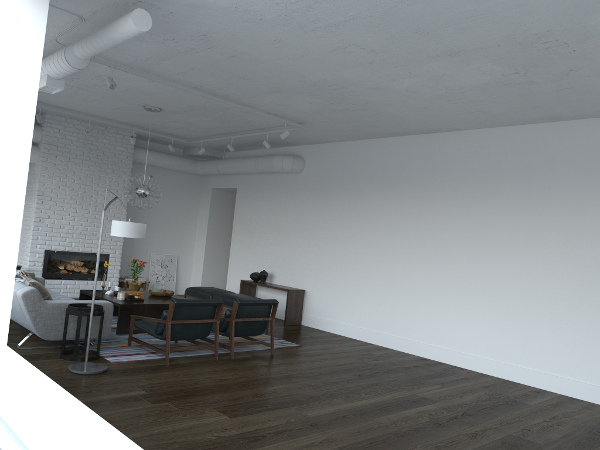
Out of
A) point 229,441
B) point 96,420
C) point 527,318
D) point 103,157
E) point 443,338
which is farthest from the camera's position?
point 103,157

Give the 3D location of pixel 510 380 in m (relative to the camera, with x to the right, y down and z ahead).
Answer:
(2.60, 1.92, 6.43)

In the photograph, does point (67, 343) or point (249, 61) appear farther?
point (67, 343)

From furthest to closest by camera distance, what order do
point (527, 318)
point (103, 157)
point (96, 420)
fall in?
point (103, 157) > point (527, 318) > point (96, 420)

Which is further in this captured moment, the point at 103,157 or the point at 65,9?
the point at 103,157

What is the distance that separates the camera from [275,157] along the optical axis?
31.1 ft

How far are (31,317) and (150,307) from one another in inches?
72.0

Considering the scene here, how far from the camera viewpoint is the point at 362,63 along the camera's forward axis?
5.06 meters

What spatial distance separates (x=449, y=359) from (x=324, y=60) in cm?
434

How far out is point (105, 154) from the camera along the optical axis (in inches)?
384

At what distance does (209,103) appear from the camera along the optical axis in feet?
23.7

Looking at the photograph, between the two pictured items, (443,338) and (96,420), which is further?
(443,338)

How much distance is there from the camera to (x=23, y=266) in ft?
29.6

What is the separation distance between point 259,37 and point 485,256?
411cm

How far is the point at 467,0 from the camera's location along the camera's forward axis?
3.63m

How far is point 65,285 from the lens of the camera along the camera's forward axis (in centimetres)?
935

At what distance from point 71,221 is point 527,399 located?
7.81 metres

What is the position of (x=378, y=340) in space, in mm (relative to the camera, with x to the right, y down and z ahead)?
(1192, 1754, 7916)

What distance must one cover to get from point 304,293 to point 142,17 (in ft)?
20.2

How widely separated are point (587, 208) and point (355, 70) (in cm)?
317

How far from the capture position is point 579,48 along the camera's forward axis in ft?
13.8

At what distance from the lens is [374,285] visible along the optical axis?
809 centimetres

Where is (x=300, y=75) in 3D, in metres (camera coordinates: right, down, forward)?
(0.01, -1.62, 5.61)
